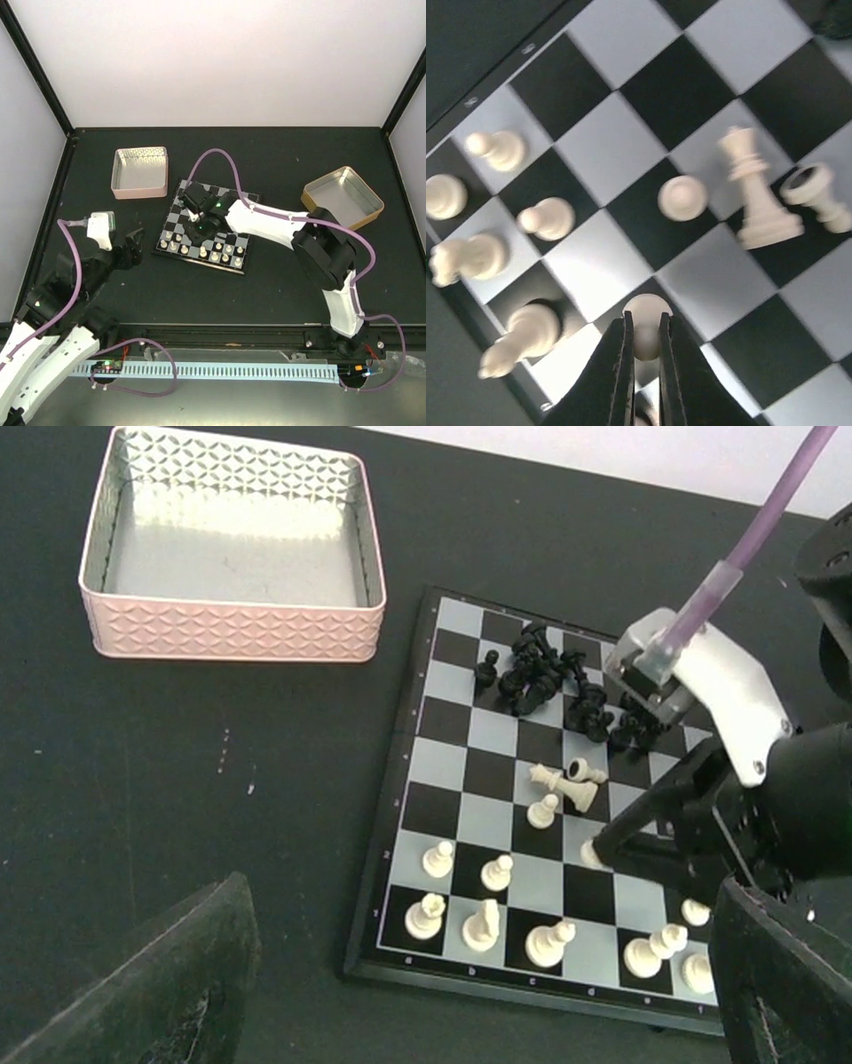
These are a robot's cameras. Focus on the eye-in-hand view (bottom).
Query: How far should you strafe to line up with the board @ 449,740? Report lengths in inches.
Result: 1.0 in left
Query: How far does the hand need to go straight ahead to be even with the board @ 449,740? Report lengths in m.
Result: 0.261 m
